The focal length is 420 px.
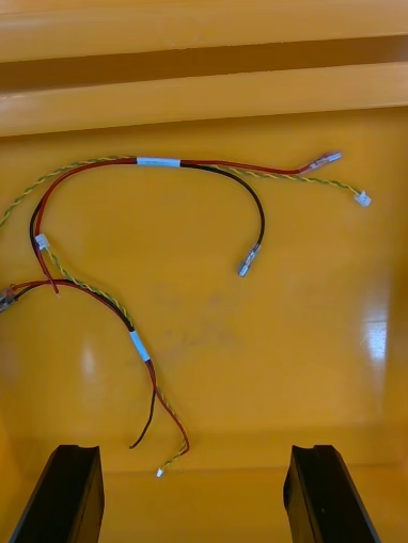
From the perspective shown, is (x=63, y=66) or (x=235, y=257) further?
(x=235, y=257)

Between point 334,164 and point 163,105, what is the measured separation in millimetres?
112

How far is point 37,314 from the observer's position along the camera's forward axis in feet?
0.875

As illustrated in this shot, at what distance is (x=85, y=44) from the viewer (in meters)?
0.141

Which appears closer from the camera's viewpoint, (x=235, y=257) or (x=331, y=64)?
(x=331, y=64)

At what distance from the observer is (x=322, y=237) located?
0.244 m

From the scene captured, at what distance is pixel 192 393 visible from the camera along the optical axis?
297mm

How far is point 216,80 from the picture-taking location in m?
0.147

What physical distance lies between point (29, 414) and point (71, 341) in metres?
0.077

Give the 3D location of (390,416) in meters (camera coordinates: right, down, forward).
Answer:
(0.135, 0.105, 0.309)

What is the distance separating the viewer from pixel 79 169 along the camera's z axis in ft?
0.731

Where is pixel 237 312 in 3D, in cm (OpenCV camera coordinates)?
(2.1, 2.5, 26.7)

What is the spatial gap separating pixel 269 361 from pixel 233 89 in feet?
0.619

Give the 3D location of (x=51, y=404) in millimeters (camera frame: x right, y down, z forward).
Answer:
(-109, 95, 302)

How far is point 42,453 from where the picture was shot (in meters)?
0.326

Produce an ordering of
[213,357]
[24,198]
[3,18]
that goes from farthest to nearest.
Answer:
[213,357], [24,198], [3,18]

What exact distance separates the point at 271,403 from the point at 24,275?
188 millimetres

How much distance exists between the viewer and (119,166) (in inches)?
8.81

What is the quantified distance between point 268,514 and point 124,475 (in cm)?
11.3

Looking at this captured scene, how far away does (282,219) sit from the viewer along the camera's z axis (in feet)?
0.782

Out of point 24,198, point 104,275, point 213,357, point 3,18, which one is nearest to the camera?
point 3,18

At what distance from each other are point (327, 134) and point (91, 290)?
0.532 ft
